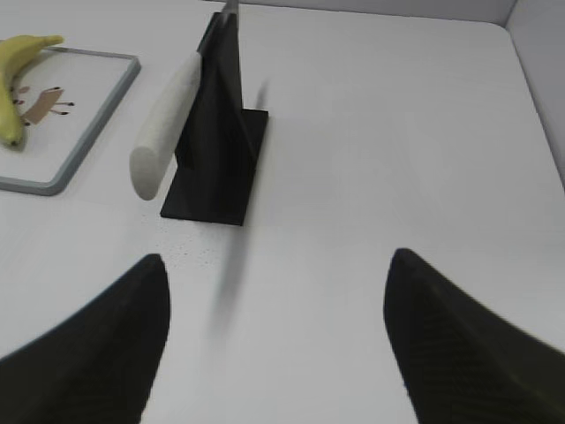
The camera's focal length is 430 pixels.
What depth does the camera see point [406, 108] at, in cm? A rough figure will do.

51 cm

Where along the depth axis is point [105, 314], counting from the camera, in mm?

86 mm

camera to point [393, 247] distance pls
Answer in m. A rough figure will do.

0.39 m

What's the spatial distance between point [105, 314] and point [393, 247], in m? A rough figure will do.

0.33 m

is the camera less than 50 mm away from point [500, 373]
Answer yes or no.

No

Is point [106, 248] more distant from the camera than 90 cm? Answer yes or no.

No

